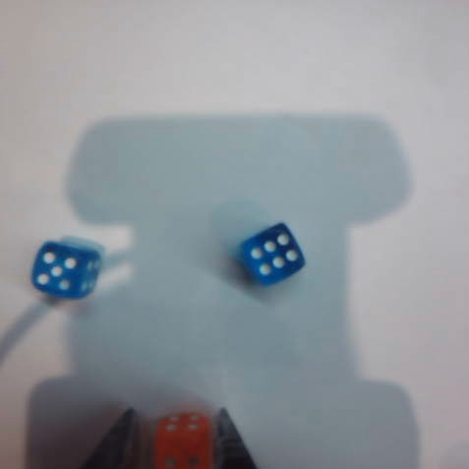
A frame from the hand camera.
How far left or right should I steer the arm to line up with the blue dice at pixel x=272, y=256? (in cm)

right 2.1 centimeters

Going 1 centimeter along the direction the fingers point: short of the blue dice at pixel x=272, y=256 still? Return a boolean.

true

